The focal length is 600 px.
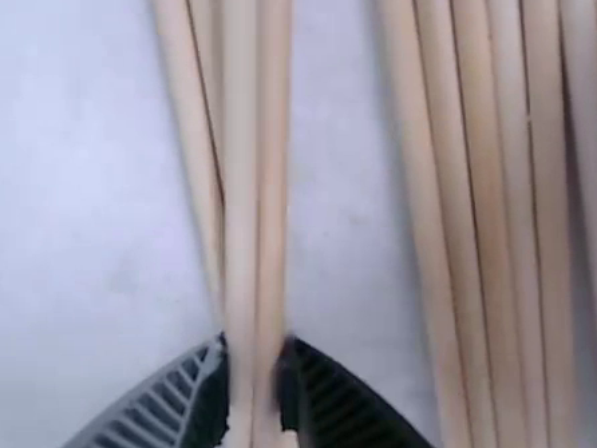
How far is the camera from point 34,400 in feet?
0.435

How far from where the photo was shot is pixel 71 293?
0.418 feet

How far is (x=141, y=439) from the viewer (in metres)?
0.094

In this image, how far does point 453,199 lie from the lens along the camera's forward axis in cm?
11.9

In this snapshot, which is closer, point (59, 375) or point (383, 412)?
point (383, 412)

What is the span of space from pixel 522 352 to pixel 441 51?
0.062 meters

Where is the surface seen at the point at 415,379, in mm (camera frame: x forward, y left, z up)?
(129, -25, -33)

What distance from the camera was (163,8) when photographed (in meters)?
0.108

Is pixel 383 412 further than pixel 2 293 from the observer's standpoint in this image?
No

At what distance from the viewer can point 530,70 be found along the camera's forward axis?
10.9 cm

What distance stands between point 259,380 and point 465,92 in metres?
0.067

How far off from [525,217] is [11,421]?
11.9 centimetres

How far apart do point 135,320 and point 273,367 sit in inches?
1.27

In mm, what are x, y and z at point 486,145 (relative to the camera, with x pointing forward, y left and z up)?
(115, -35, 15)

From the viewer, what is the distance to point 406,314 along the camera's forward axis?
0.126 m

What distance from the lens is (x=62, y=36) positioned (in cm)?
11.7

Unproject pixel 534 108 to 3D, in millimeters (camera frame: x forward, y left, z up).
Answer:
(112, -42, 21)

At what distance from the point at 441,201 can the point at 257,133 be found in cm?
3.8

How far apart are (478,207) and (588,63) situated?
3.1 cm

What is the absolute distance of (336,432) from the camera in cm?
9.9
